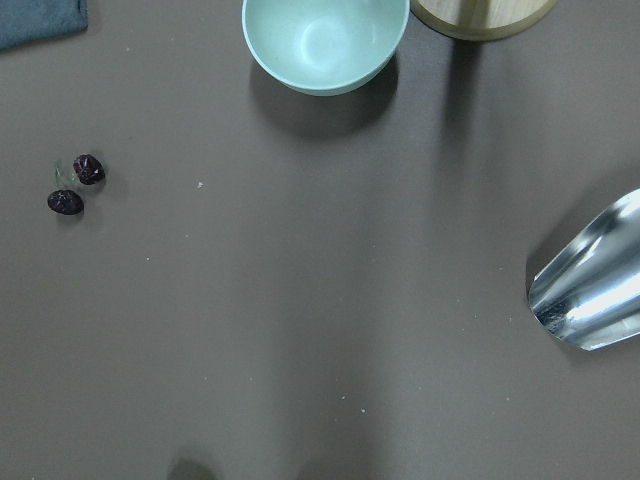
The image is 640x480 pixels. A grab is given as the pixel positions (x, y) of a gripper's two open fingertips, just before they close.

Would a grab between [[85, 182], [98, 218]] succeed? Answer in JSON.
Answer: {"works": false, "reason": "finger_hits_object"}

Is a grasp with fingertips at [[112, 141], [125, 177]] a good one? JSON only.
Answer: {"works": false, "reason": "misses"}

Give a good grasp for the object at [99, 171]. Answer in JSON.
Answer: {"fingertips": [[75, 176], [114, 168]]}

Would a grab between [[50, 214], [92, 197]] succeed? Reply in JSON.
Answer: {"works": true}

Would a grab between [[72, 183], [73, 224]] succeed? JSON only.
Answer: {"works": true}

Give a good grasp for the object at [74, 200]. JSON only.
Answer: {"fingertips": [[63, 181], [77, 227]]}

